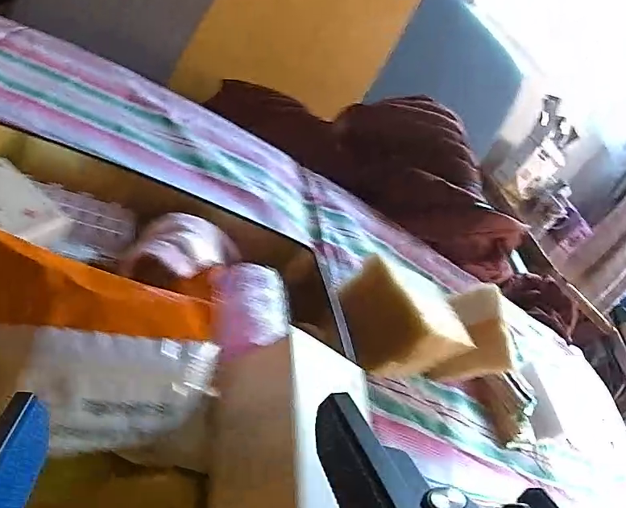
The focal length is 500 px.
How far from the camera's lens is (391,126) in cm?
61.7

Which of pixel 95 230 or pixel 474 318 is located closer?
pixel 95 230

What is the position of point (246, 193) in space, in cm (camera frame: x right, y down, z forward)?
(-5.3, -4.9, 39.6)

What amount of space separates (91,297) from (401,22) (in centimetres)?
100.4

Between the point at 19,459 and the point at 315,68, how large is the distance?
97.6 cm

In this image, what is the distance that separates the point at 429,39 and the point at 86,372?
3.456ft

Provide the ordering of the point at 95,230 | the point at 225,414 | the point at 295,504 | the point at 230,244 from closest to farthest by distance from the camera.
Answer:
the point at 295,504 → the point at 225,414 → the point at 95,230 → the point at 230,244

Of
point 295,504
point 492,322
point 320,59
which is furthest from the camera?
point 320,59

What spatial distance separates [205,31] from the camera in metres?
0.869

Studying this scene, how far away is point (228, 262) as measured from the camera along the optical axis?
0.259 m

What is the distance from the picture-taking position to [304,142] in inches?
23.72

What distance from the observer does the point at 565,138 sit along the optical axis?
1.330m

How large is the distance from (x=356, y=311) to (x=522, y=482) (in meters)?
0.241

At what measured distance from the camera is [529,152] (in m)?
1.349

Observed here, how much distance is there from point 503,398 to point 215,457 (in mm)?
332

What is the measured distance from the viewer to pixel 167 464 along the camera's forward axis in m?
0.189

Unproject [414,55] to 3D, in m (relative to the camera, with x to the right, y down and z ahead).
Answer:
(0.239, -0.423, 1.001)

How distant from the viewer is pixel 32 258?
0.131m

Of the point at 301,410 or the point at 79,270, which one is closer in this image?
the point at 79,270

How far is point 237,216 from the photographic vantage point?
0.273 metres

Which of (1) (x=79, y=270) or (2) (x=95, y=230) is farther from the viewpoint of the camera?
(2) (x=95, y=230)

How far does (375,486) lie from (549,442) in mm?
525

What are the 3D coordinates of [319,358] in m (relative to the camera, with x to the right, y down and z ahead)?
(0.003, 0.043, 0.202)
